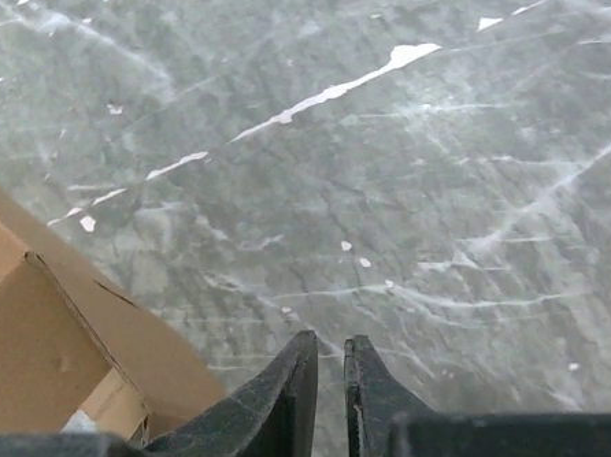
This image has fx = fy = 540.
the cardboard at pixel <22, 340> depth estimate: 5.6 in
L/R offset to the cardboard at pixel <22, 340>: left by 3.4 in
